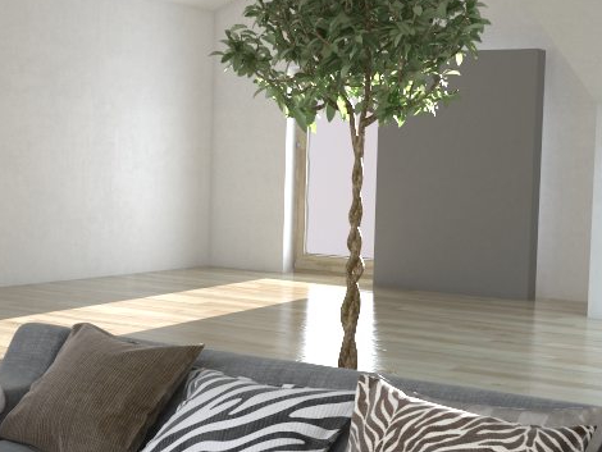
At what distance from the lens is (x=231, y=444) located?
8.72ft

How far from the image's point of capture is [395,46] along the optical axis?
295cm

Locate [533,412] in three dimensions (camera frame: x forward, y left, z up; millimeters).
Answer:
(2445, -504, -405)

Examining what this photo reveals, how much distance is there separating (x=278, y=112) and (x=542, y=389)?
6387 mm

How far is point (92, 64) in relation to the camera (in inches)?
429

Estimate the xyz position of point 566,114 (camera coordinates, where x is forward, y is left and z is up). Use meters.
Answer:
(10.20, -2.40, 1.00)

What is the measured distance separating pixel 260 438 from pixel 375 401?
335 mm

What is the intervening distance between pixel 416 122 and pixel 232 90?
2473 millimetres

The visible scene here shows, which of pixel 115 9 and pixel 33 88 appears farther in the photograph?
pixel 115 9

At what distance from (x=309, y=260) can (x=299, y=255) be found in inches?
5.5

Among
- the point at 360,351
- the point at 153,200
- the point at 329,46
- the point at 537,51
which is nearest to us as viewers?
the point at 329,46

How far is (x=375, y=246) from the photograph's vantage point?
1100cm

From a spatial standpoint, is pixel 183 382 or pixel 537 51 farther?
pixel 537 51

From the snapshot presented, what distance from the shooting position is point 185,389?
3.04 meters

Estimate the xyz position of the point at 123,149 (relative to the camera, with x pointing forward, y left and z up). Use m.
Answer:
(11.32, 1.75, 0.76)

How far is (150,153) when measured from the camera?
459 inches

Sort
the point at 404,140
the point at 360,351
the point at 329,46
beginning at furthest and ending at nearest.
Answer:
the point at 404,140 → the point at 360,351 → the point at 329,46

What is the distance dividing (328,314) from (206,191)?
390cm

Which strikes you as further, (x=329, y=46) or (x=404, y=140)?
(x=404, y=140)

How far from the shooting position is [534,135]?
1006 cm

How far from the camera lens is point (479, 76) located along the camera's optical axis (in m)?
10.3

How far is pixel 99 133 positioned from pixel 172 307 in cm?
268

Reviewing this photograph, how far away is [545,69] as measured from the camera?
10.2 metres
